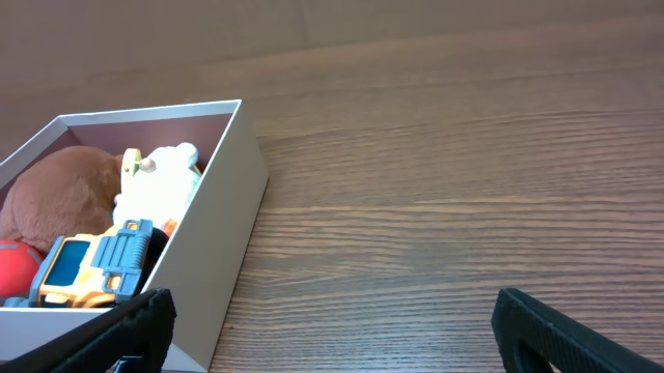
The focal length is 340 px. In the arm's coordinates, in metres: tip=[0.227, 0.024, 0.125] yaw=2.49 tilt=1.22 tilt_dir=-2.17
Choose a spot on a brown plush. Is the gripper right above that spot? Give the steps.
Brown plush: at (58, 202)
Going straight down, the gripper lands: below the picture
Offset right in the picture ≈ -0.223 m
Offset up in the picture ≈ 0.131 m
Picture right, in the arm's axes = (cos(yaw), sin(yaw)) = (cos(2.49), sin(2.49)) = (-0.795, 0.606)
Picture up, in the arm's axes = (-sin(yaw), cos(yaw)) = (-0.606, -0.795)
Move = offset right × picture right + offset up × picture up = -0.223 × (-0.795, 0.606) + 0.131 × (-0.606, -0.795) = (0.098, -0.239) m
New position = tip + move = (0.227, 0.024) + (0.098, -0.239) = (0.325, -0.215) m
Length of the move = √(0.098² + (-0.239)²) = 0.258 m
Lined up (within 0.02 m)? 0.258 ≥ 0.02, so no
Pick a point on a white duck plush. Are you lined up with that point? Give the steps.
White duck plush: at (160, 175)
Going straight down, the gripper lands: below the picture
Offset right in the picture ≈ -0.147 m
Offset up in the picture ≈ 0.152 m
Picture right, in the arm's axes = (cos(yaw), sin(yaw)) = (cos(2.49), sin(2.49)) = (-0.795, 0.606)
Picture up, in the arm's axes = (-sin(yaw), cos(yaw)) = (-0.606, -0.795)
Move = offset right × picture right + offset up × picture up = -0.147 × (-0.795, 0.606) + 0.152 × (-0.606, -0.795) = (0.025, -0.210) m
New position = tip + move = (0.227, 0.024) + (0.025, -0.210) = (0.252, -0.186) m
Length of the move = √(0.025² + (-0.210)²) = 0.211 m
Lined up (within 0.02 m)? 0.211 ≥ 0.02, so no
